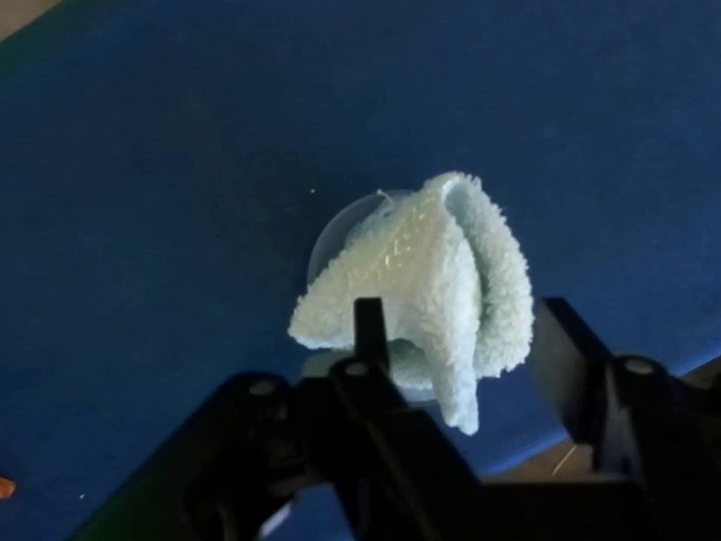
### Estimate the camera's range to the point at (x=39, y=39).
about 30.9 cm

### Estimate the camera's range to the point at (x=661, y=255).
about 35.4 cm

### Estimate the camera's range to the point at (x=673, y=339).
about 36.7 cm

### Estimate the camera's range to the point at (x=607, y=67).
about 32.8 cm

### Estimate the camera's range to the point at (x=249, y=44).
about 31.5 cm

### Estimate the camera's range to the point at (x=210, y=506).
about 9.1 cm

